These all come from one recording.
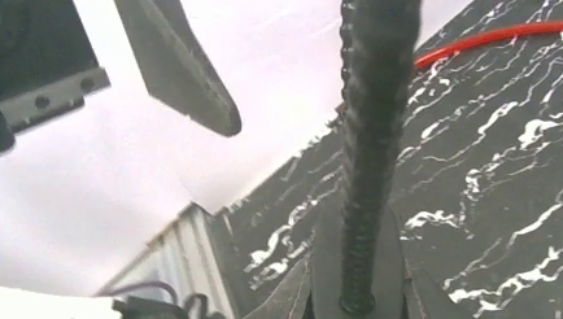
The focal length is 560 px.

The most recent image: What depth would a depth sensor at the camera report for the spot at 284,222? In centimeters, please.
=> 71.6
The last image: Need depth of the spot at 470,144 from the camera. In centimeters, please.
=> 59.6
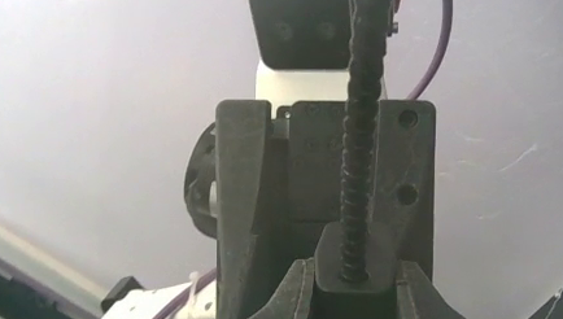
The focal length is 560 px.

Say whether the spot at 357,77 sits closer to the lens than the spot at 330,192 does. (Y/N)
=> Y
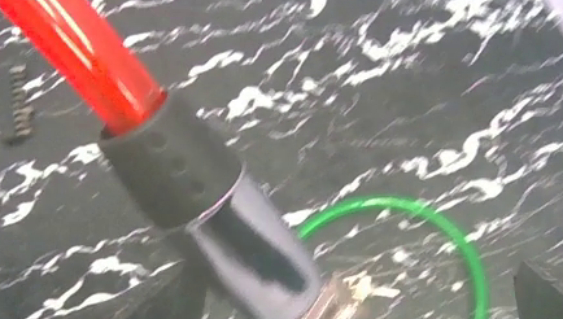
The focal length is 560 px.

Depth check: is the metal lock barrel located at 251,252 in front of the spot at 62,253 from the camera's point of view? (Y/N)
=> Y
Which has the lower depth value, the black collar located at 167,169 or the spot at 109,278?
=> black collar located at 167,169
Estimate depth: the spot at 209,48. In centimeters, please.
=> 58.1
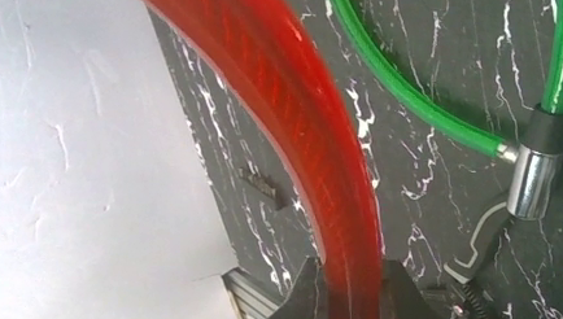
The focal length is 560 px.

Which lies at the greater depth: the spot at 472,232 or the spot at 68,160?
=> spot at 68,160
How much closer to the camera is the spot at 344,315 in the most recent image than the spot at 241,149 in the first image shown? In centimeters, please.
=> 73.1
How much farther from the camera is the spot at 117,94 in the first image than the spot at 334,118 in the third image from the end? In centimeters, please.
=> 51.8
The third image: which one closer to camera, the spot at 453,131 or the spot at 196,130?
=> spot at 196,130
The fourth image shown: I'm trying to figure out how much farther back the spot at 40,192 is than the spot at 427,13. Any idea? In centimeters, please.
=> 43.2
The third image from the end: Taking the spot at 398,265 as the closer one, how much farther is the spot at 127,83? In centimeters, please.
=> 64.9
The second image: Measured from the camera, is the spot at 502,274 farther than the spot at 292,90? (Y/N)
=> Y
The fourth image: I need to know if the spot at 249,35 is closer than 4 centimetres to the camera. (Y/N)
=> N
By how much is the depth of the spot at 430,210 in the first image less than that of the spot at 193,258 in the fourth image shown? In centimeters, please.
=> 28.7
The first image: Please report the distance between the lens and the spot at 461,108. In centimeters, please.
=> 64.0
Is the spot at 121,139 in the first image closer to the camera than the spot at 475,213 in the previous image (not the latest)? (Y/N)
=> N
